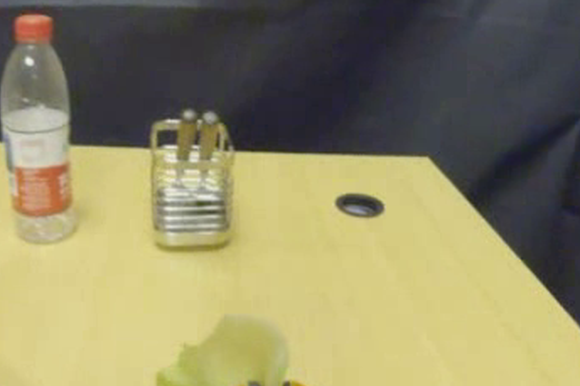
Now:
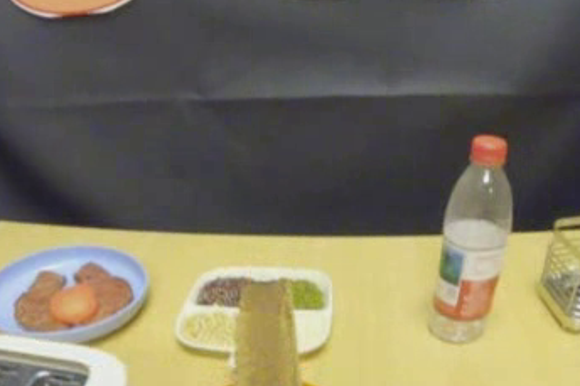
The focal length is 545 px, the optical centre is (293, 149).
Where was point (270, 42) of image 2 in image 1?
out of view
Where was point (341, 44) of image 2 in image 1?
out of view
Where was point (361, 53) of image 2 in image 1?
out of view
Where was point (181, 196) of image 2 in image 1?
out of view
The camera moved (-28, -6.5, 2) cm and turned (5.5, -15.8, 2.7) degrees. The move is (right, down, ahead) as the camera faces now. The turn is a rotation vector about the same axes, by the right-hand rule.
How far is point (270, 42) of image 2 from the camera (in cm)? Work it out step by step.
Same point in image 1: out of view, so can't triangulate
Estimated depth ≈ 80.2 cm
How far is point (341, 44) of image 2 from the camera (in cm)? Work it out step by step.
Same point in image 1: out of view, so can't triangulate
Estimated depth ≈ 80.1 cm
